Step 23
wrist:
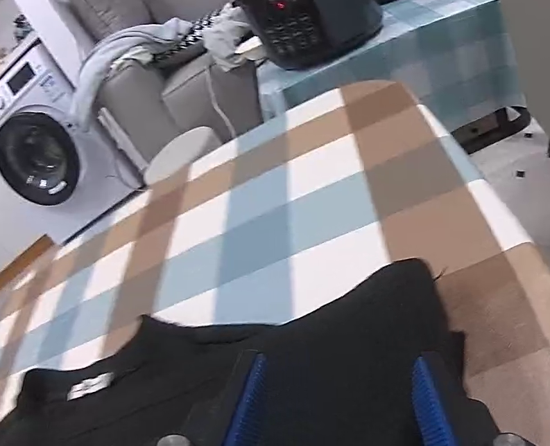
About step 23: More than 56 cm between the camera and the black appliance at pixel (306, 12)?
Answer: yes
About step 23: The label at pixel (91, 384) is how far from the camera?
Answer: about 34.1 cm
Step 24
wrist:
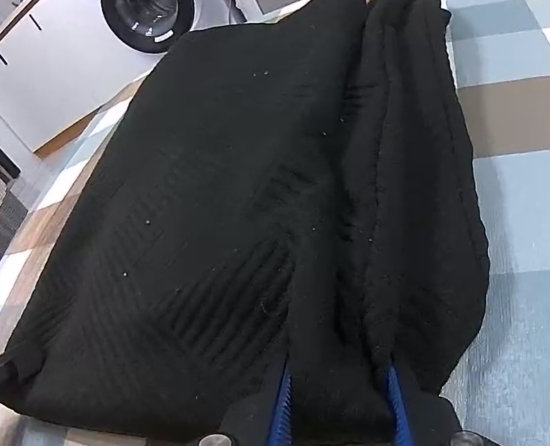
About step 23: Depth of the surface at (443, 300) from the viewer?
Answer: about 23.1 cm
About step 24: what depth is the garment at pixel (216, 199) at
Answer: about 23.9 cm
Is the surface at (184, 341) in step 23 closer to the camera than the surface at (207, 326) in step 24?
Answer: no
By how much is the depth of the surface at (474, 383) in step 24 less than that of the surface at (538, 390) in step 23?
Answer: 2.9 cm
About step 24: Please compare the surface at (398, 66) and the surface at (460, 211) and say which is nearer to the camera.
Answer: the surface at (460, 211)
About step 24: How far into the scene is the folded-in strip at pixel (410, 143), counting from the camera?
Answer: about 19.8 cm
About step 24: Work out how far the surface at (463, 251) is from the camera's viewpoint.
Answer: about 16.3 cm
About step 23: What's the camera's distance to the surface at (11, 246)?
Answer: about 286.8 cm
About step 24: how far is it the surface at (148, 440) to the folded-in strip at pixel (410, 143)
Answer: about 19.9 cm
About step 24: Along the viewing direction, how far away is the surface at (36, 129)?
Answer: about 332.8 cm
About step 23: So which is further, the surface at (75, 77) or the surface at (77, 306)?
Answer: the surface at (75, 77)
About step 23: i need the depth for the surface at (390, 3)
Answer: about 111.1 cm
